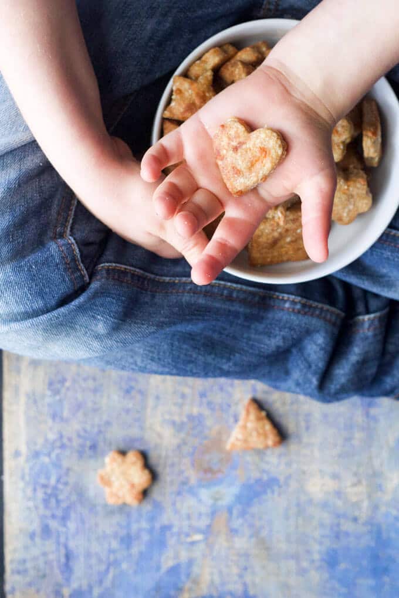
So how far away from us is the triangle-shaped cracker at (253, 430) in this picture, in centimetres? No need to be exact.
58 cm
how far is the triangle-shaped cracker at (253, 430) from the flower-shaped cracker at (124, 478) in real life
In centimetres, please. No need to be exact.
9 cm
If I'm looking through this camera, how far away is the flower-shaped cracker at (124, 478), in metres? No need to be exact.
0.58 m
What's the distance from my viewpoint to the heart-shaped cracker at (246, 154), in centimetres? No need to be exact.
43 cm
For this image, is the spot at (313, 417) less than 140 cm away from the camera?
yep
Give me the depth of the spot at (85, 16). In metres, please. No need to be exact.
0.50 m
